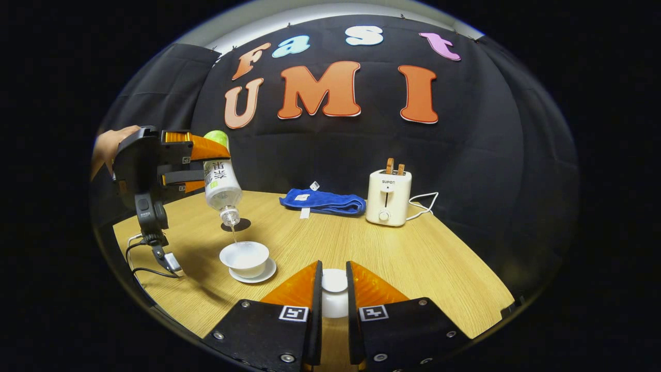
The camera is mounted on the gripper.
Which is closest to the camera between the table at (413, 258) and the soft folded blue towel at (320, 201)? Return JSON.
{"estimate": "table"}
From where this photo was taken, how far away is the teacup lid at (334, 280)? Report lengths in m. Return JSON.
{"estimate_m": 0.116}
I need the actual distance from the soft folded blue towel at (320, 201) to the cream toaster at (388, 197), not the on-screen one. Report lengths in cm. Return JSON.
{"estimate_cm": 25.6}
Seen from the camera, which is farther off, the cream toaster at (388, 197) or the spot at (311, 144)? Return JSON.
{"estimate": "spot at (311, 144)"}
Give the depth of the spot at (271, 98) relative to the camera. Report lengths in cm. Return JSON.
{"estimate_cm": 62.0}
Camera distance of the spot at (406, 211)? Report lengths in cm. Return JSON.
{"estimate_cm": 41.9}
